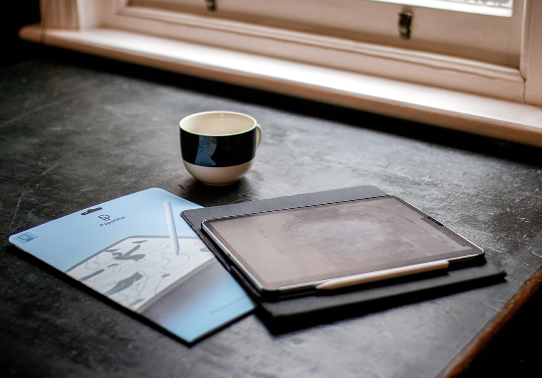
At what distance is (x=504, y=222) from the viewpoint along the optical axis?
0.70m

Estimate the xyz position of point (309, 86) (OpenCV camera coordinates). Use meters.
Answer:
(0.09, -0.23, 1.17)

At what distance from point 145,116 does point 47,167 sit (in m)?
0.29

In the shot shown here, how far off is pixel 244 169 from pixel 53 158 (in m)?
0.35

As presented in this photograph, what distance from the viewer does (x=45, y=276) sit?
22.5 inches

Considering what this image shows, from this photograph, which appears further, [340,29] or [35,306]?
[340,29]

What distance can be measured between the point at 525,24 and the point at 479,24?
0.40ft

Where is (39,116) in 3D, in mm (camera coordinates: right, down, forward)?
(-481, -150, 1074)

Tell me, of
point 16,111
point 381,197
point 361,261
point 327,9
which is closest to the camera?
point 361,261

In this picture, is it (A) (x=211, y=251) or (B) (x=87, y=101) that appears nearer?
(A) (x=211, y=251)

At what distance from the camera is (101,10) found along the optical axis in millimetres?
1673

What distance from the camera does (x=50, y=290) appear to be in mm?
551

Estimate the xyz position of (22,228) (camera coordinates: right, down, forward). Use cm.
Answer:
(-32, 5, 66)

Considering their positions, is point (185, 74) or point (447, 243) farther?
point (185, 74)

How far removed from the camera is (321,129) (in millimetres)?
1055

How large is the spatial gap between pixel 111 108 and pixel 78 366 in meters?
0.78

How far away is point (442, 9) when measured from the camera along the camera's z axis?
1.16 m

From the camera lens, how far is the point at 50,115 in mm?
1082

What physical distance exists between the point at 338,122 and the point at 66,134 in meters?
0.55

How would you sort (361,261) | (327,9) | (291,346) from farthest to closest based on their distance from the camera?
(327,9) > (361,261) > (291,346)

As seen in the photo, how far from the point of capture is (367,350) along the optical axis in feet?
1.54

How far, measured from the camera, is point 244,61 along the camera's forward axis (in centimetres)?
135

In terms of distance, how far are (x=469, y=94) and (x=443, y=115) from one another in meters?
0.16
